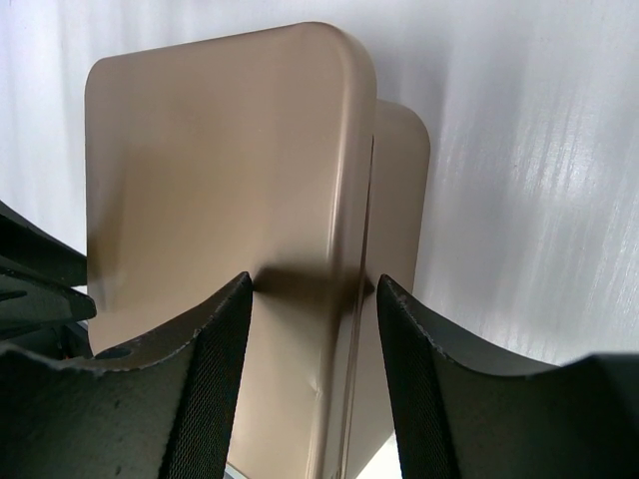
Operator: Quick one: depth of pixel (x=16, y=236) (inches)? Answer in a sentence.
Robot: From the lens, pixel (x=16, y=236) is about 8.9 inches away.
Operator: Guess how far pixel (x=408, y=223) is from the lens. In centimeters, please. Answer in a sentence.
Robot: Pixel (x=408, y=223) sits 16.5 centimeters from the camera.
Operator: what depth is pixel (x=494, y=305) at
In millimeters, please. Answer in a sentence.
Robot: The camera is separated from pixel (x=494, y=305) by 166 millimeters.
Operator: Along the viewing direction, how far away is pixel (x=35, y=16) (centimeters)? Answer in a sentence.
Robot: In this image, the depth of pixel (x=35, y=16) is roughly 38.4 centimeters.
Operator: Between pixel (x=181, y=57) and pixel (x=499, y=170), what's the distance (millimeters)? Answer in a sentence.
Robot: In the real scene, pixel (x=181, y=57) and pixel (x=499, y=170) are separated by 137 millimeters, point to point.
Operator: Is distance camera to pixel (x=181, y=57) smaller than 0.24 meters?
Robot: Yes
